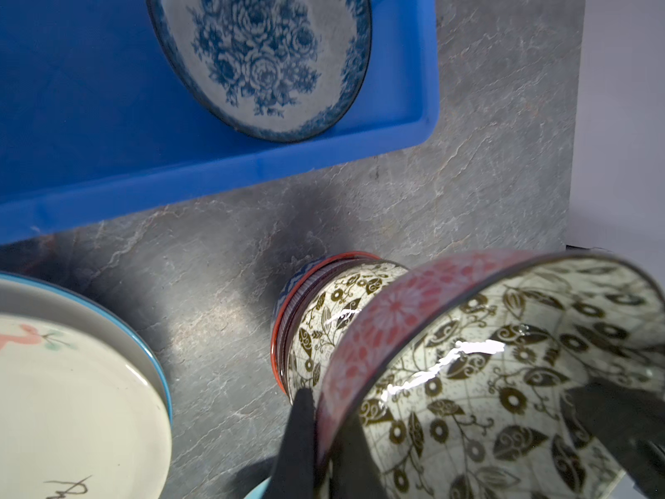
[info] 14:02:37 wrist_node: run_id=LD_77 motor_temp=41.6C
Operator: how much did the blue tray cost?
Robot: can't tell from a photo
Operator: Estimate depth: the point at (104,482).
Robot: 7.0 in.
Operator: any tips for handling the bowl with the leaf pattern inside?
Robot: grip it gently by the rim and keep it from knocking against other dishes, since it looks like breakable ceramic.
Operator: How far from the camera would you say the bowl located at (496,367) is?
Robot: 5.1 in.
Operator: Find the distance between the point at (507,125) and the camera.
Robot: 13.5 in.
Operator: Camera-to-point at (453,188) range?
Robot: 12.6 in.
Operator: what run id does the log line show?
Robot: LD_77
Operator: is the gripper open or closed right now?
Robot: it looks closed onto the rim of a patterned bowl.
